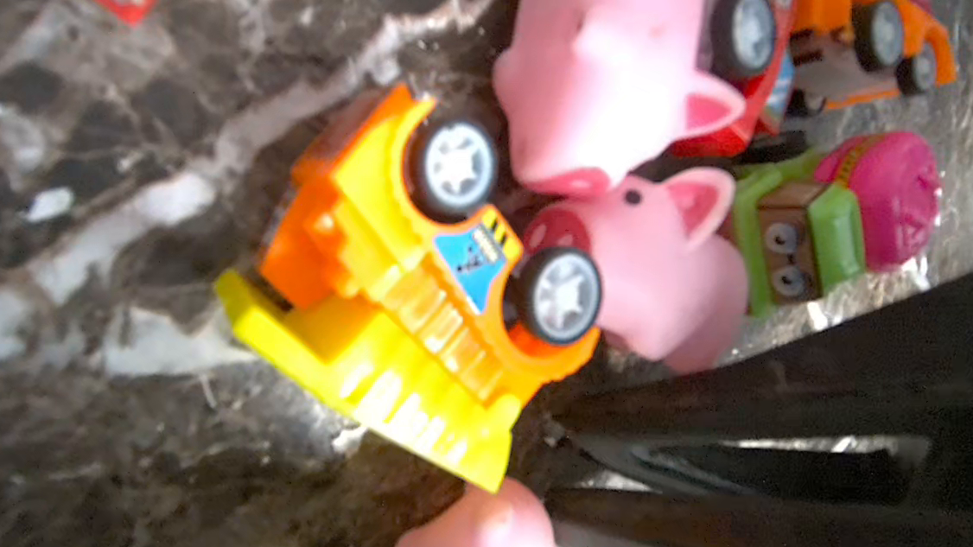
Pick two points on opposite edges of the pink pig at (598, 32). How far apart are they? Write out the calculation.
Real size ≈ 3.2 cm
Endpoints: (497, 58), (703, 7)
Size in pixels = √((703 − 497)² + (58 − 7)²) = 212 px
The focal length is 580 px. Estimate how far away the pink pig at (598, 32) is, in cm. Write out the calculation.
Depth = focal length × real size / size in pixels = 580 × 3.2 / 212 = 8.8 cm
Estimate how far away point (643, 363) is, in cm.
13.5
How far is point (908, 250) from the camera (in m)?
0.121
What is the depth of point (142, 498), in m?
0.084
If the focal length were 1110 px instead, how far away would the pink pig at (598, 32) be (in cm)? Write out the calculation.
Depth = focal length × real size / size in pixels = 1110 × 3.2 / 212 = 16.8 cm
